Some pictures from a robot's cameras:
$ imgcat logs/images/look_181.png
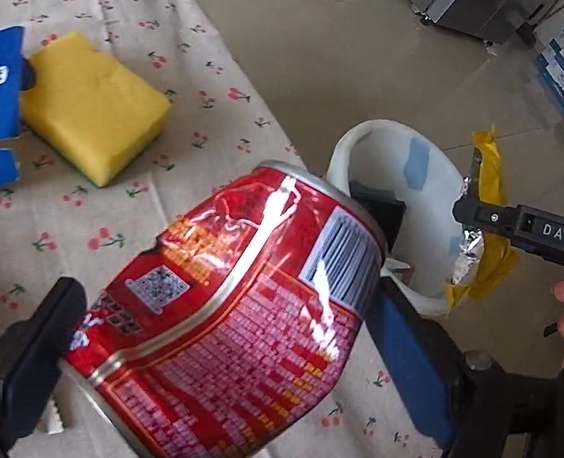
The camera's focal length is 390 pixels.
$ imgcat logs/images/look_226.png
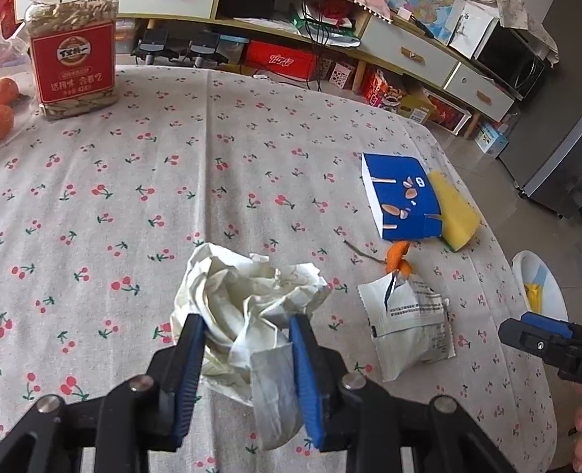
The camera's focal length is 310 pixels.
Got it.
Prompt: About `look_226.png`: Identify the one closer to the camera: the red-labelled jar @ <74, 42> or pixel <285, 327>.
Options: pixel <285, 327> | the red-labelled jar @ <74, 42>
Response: pixel <285, 327>

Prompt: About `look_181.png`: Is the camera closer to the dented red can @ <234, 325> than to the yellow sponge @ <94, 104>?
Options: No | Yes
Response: Yes

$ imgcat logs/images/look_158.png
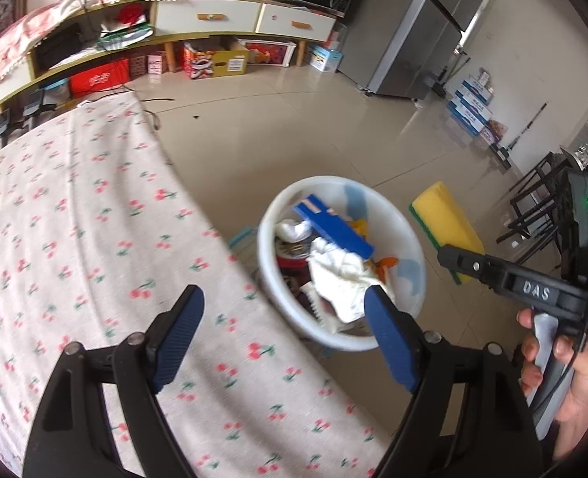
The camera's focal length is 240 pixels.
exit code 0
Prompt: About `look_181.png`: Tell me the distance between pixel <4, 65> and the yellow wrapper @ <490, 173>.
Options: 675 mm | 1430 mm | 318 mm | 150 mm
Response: 318 mm

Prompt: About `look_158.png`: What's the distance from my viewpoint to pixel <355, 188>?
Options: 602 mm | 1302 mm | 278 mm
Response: 278 mm

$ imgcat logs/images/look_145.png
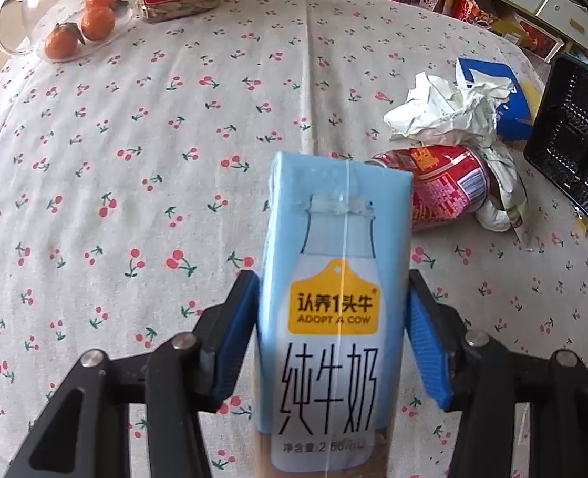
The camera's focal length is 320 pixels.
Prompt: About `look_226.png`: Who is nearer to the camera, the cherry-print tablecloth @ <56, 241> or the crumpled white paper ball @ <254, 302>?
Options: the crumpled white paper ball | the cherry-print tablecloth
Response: the crumpled white paper ball

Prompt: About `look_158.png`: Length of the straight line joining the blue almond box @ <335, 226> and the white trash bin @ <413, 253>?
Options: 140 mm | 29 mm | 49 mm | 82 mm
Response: 140 mm

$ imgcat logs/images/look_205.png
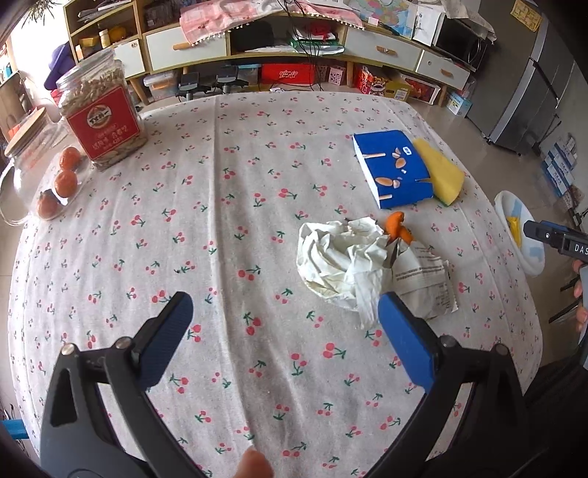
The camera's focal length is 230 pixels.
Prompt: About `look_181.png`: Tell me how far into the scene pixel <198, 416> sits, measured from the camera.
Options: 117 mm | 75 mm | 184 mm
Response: 75 mm

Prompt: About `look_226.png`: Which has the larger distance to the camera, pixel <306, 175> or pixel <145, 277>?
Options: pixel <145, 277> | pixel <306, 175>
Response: pixel <306, 175>

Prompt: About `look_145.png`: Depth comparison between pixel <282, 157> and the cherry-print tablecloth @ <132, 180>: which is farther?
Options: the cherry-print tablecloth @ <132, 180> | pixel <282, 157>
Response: the cherry-print tablecloth @ <132, 180>

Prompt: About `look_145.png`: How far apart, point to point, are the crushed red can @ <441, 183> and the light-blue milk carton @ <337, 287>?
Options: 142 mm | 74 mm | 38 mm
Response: 142 mm

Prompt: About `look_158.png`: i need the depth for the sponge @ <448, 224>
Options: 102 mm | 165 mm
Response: 165 mm

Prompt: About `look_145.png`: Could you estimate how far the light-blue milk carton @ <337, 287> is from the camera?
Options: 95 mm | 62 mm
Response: 95 mm

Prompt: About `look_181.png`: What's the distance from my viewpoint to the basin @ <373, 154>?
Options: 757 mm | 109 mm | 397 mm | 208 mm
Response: 397 mm

